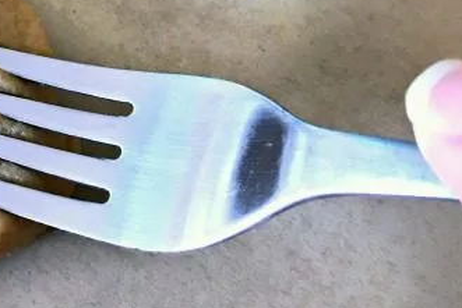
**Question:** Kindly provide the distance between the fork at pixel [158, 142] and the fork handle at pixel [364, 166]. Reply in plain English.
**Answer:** The direct distance between the fork at pixel [158, 142] and the fork handle at pixel [364, 166] works out to 31 mm.

